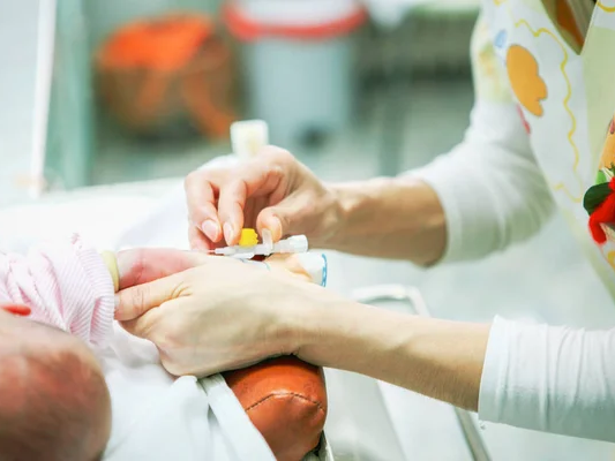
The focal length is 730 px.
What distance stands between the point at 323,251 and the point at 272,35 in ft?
4.93

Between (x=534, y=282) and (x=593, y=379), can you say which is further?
(x=534, y=282)

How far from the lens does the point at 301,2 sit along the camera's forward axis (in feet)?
7.70

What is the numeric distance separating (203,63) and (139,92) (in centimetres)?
24

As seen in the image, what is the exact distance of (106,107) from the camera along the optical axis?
8.17 ft

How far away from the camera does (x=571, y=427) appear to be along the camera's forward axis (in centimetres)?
70

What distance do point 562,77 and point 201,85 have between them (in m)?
1.81

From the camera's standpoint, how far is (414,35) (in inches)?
103

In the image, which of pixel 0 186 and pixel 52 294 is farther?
pixel 0 186

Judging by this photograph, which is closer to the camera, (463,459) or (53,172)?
(463,459)

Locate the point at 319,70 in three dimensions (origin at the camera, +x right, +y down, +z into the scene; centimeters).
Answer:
(4, -53, 243)

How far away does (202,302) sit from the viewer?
70 centimetres

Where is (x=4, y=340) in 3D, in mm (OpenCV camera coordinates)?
(-252, 92, 608)

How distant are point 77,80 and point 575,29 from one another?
122 cm

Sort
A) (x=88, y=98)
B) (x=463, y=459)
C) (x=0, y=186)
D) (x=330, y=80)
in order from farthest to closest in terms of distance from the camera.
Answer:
(x=330, y=80)
(x=88, y=98)
(x=0, y=186)
(x=463, y=459)

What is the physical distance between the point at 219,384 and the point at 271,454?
94 millimetres

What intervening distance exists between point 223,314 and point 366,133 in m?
1.94

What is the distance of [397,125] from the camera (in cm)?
212

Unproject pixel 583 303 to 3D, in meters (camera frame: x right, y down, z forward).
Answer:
(0.45, 0.12, 1.18)

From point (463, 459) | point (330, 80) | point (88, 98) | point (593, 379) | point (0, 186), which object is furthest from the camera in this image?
point (330, 80)

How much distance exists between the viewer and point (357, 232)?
1.01 meters

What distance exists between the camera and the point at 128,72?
2412mm

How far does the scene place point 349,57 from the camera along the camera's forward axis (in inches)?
98.8
